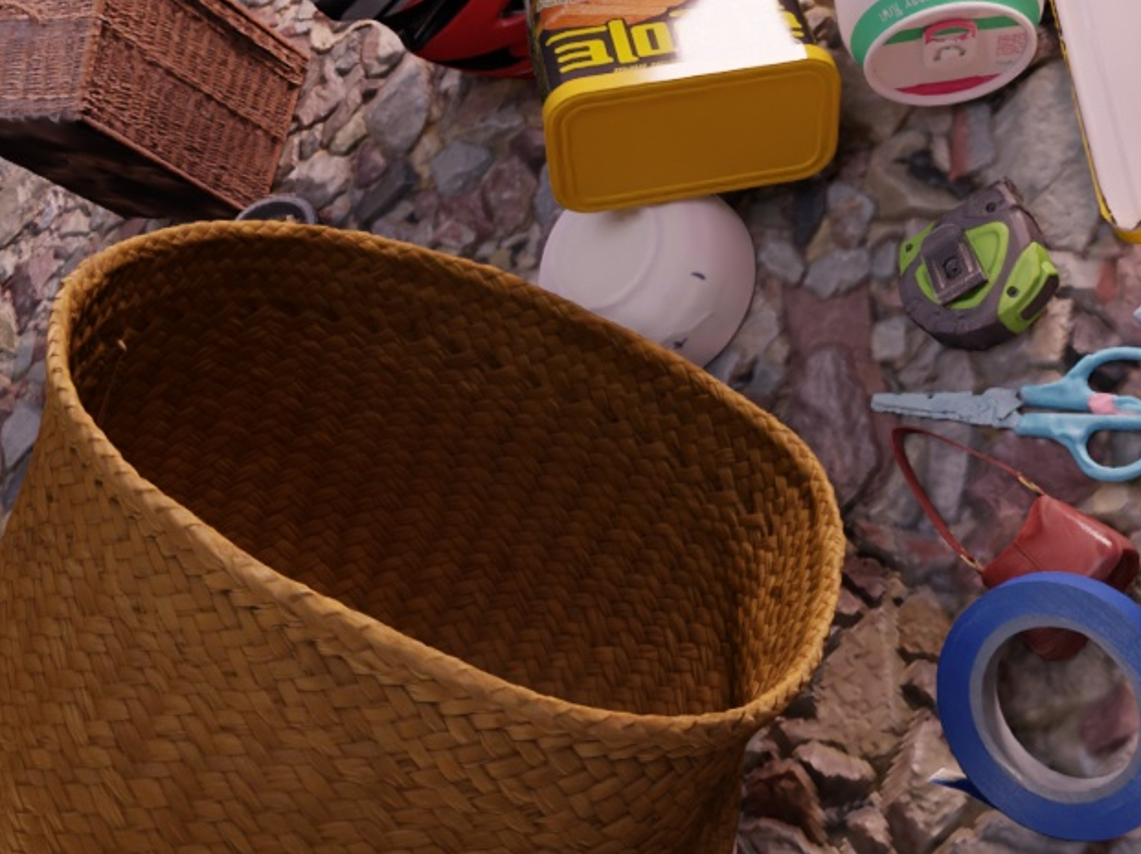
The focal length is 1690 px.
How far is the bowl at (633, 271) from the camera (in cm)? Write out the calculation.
Edges: (536, 278), (756, 278)
Actual span ≈ 10.3 cm
Apparent span = 756 − 536 = 220 px
Depth = focal length × actual span / apparent span = 1690 × 10.3 / 220 = 79.1 cm
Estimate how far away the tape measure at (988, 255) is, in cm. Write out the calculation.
Edges: (906, 312), (1039, 228)
Actual span ≈ 6.6 cm
Apparent span = √((1039 − 906)² + (312 − 228)²) = 157 px
Depth = focal length × actual span / apparent span = 1690 × 6.6 / 157 = 71.0 cm
